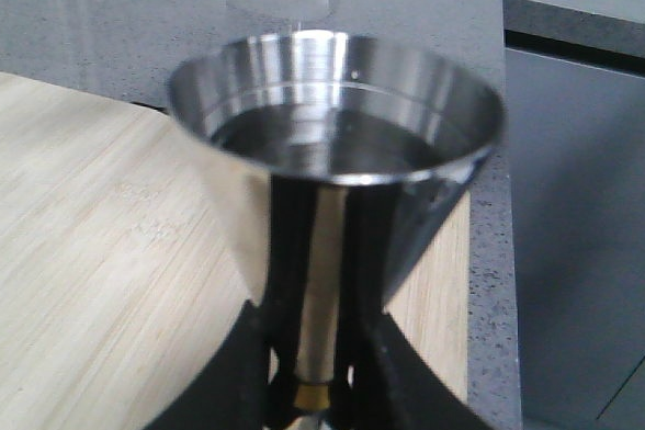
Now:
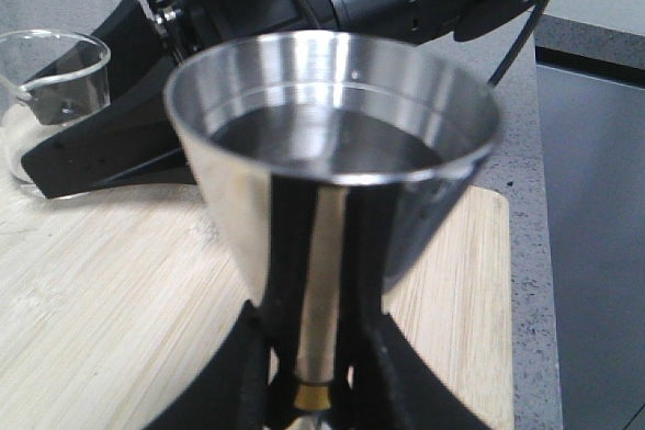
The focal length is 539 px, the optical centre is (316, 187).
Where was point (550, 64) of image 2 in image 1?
[518, 47]
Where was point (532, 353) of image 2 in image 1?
[491, 348]
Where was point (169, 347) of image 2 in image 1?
[102, 357]
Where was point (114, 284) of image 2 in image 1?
[46, 291]
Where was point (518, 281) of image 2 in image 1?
[479, 272]
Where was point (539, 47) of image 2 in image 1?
[507, 30]
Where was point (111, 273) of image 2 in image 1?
[43, 279]
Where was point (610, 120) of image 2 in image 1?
[581, 103]
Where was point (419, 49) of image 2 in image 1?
moved
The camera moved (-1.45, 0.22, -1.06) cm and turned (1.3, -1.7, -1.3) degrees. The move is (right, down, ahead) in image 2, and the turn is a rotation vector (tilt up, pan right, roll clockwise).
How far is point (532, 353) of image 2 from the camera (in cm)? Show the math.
Same point in image 1: (491, 348)
Lens distortion: small
Without the rotation = (491, 348) rotated by (-1.3, 1.7, 1.3) degrees = (506, 367)
Parallax in x = 506 − 532 = -26 px
Pixels from centre = 506 − 316 = 190 px
Depth = (focal length × move right − pixels from centre × move ahead) / parallax = (539 × (-1.45) − 190 × (-1.06)) / (-26) = (-781.55 − (-201.4)) / (-26) = -580.15 / (-26) = 22.3 cm
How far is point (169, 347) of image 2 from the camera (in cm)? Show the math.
Same point in image 1: (102, 357)
Lens distortion: small
Without the rotation = (102, 357) rotated by (-1.3, 1.7, 1.3) degrees = (115, 364)
Parallax in x = 115 − 169 = -54 px
Pixels from centre = 115 − 316 = -201 px
Depth = (focal length × move right − pixels from centre × move ahead) / parallax = (539 × (-1.45) − (-201) × (-1.06)) / (-54) = (-781.55 − 213.06) / (-54) = -994.61 / (-54) = 18.4 cm
